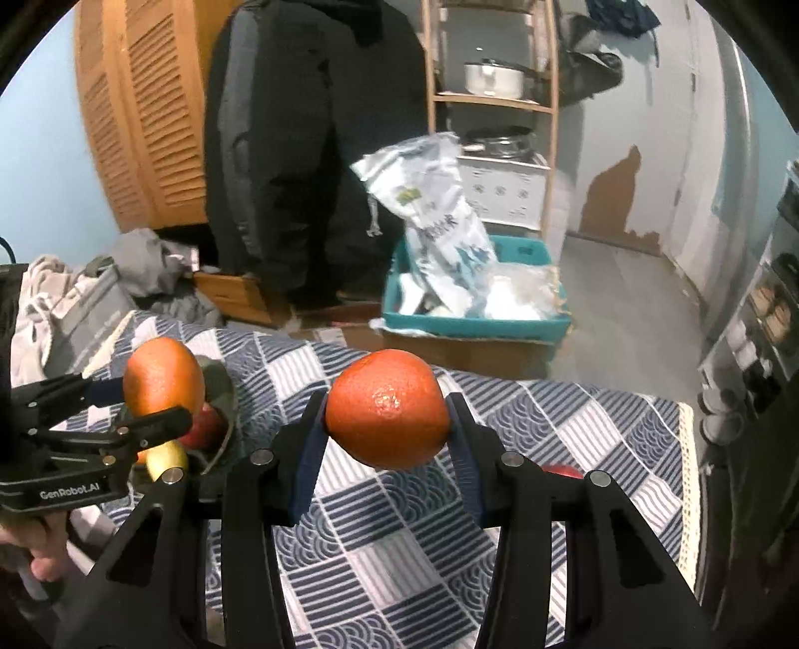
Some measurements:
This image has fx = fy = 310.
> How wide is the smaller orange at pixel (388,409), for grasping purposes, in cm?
Around 4.3 cm across.
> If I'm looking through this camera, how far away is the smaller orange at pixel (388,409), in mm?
Roughly 95 mm.
